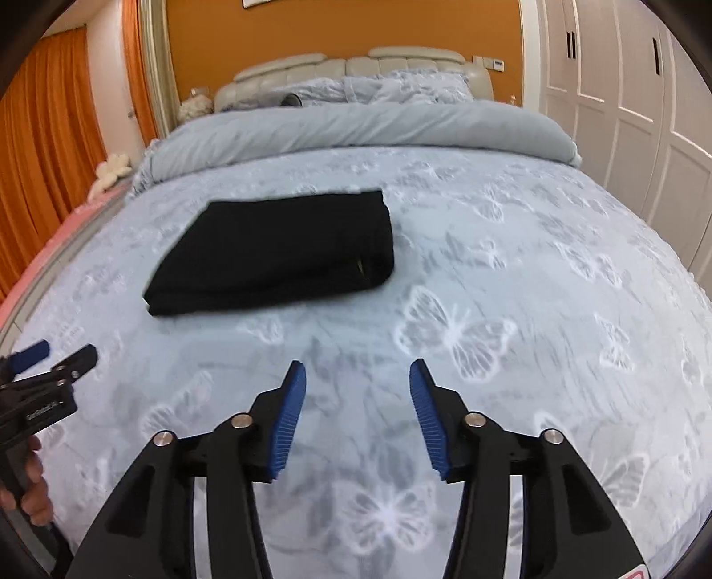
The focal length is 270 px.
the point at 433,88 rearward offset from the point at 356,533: 88.6cm.
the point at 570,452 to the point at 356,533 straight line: 15.1cm.
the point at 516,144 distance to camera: 68.2cm.
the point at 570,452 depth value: 5.3cm.
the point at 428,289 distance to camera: 29.4cm.
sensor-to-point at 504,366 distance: 21.5cm.
